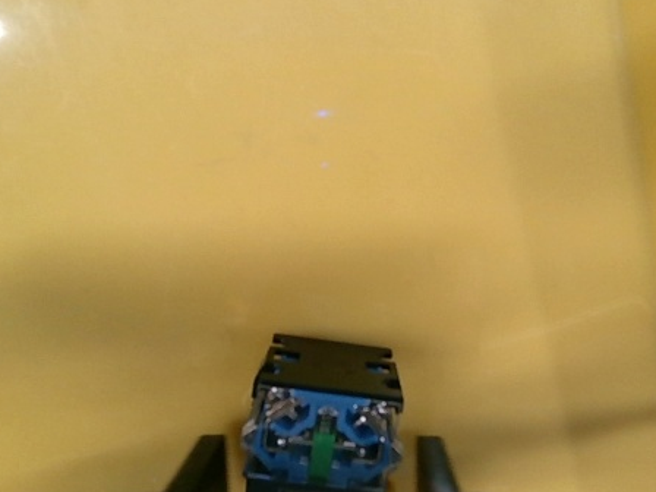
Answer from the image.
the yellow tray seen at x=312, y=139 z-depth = 13.8cm.
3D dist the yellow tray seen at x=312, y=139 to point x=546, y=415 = 10.0cm.
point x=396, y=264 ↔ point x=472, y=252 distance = 2.0cm.
